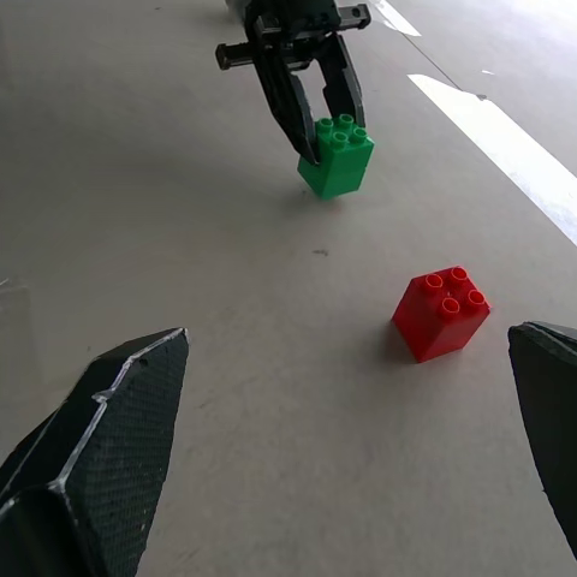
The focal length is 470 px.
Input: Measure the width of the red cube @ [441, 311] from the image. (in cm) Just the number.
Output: 4.5
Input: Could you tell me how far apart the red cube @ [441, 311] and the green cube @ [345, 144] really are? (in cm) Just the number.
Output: 11.8
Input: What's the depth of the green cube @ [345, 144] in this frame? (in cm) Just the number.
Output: 27.6
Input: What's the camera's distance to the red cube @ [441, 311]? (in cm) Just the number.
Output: 22.0
